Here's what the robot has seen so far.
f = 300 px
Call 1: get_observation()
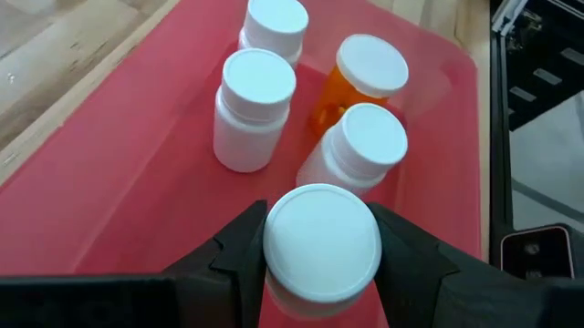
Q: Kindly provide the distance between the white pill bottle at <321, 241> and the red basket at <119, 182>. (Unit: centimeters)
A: About 13.8cm
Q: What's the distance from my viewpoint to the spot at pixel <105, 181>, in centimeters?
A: About 15.7cm
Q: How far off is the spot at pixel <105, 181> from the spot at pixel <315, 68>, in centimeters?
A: About 18.1cm
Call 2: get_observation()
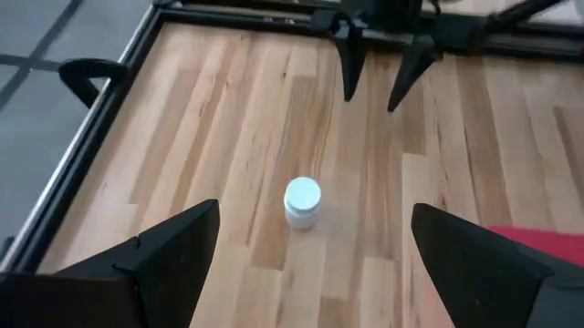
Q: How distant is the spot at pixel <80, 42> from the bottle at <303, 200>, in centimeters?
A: About 201.9cm
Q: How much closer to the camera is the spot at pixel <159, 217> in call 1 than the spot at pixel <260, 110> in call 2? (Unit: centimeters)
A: 25.9cm
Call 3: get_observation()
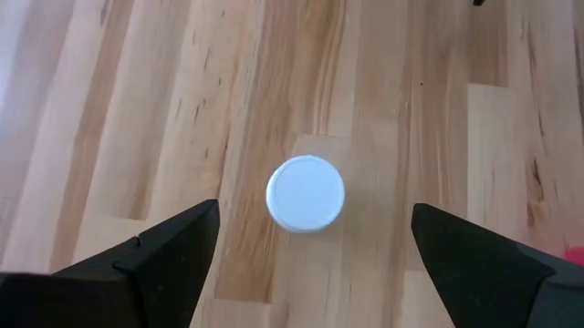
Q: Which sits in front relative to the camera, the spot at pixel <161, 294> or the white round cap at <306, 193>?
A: The spot at pixel <161, 294>
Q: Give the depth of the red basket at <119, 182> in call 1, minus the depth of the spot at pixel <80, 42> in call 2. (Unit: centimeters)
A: -152.2cm
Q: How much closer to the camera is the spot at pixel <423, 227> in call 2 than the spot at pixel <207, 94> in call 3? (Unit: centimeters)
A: 11.8cm
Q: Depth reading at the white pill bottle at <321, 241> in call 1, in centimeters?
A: About 8.6cm
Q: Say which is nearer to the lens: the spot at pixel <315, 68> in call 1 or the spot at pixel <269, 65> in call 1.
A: The spot at pixel <269, 65> in call 1
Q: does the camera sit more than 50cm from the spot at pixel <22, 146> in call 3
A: Nope
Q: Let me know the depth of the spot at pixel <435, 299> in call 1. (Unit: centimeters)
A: About 6.3cm
